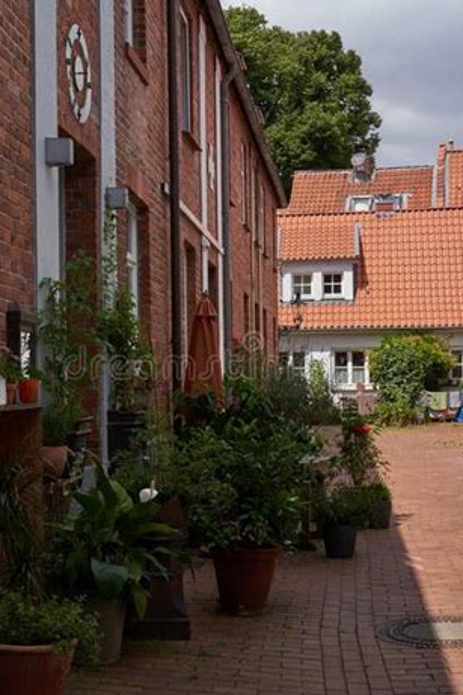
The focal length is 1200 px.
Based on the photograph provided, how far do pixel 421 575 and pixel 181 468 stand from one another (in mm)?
2868

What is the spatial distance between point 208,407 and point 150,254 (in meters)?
1.76

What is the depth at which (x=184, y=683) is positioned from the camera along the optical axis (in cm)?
640

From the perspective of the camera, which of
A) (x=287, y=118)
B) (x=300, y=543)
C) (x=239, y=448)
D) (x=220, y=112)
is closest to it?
(x=239, y=448)

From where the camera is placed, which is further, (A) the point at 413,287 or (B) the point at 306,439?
(A) the point at 413,287

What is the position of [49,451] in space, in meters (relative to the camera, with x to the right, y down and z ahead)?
(-1.20, 0.68, 7.84)

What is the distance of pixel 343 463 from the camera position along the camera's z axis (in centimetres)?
1270

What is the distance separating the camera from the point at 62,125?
29.0ft

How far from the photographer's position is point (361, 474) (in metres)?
13.5

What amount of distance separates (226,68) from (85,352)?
11.0 m

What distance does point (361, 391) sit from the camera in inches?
1443

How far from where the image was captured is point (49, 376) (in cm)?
846

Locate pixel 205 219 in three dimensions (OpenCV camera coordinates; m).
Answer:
(-0.36, -1.78, 16.60)

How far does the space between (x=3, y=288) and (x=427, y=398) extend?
94.6 ft

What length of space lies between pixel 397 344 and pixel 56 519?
28770mm

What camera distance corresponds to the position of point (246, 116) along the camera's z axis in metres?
22.2

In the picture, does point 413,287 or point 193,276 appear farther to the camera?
point 413,287

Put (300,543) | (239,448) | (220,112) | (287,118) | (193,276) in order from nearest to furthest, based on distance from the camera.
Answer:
(239,448) < (300,543) < (193,276) < (220,112) < (287,118)

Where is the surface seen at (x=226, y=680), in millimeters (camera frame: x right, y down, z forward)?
(-25, 1819, 6522)

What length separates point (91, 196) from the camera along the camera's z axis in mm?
9963

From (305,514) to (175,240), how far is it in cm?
361

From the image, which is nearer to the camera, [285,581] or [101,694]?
[101,694]

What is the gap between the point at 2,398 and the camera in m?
6.47
